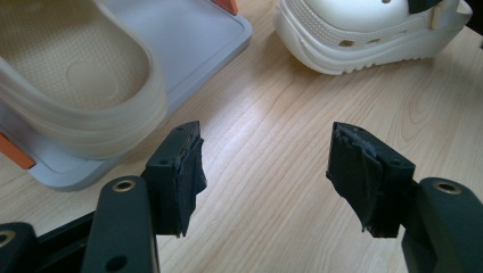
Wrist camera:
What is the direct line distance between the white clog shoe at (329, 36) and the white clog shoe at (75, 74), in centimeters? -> 21.0 cm.
